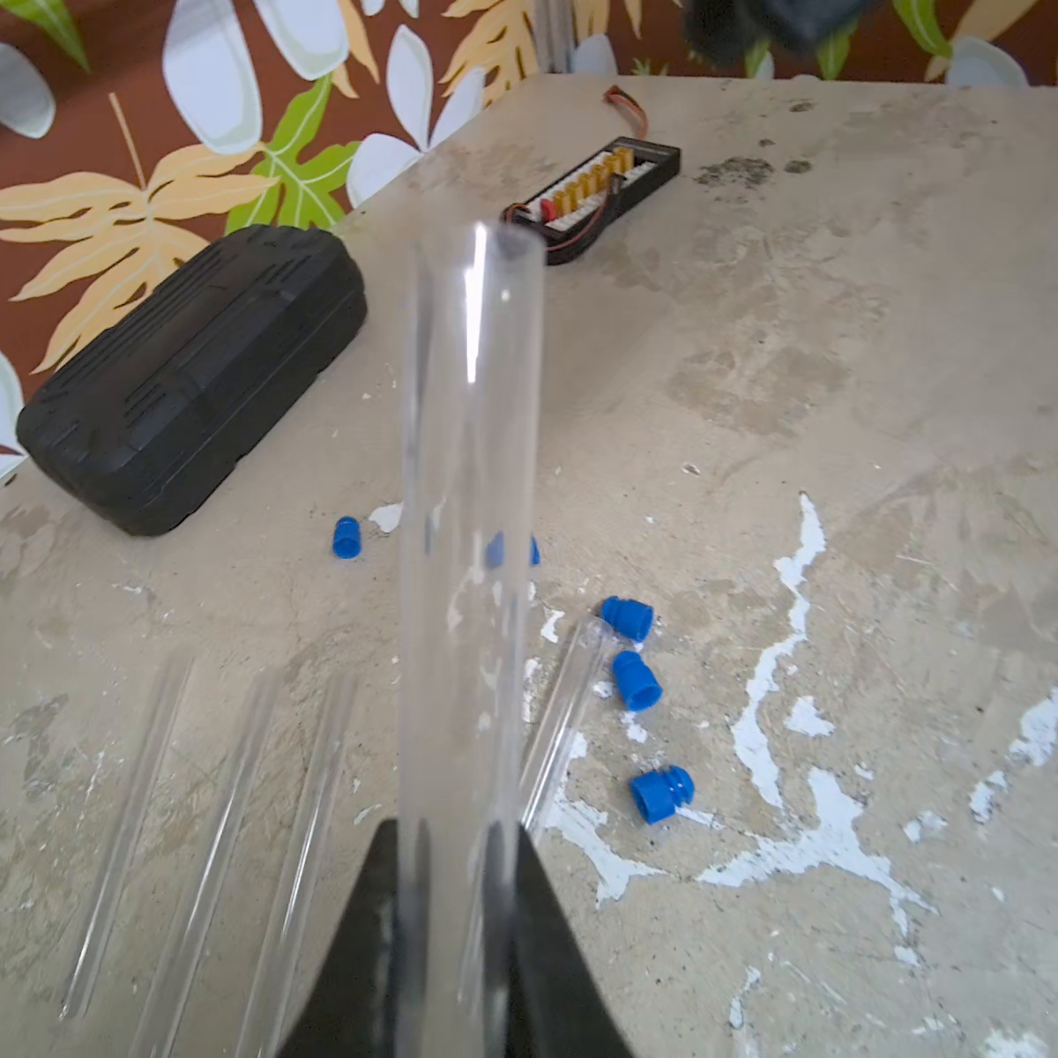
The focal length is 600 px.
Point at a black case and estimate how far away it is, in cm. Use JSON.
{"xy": [137, 428], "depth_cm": 35.4}
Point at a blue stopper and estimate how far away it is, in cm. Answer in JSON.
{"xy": [660, 791], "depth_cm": 22.1}
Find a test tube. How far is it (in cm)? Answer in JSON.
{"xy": [173, 677], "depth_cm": 32.4}
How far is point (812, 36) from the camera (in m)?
0.094
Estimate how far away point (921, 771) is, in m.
0.216
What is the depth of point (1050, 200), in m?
0.368
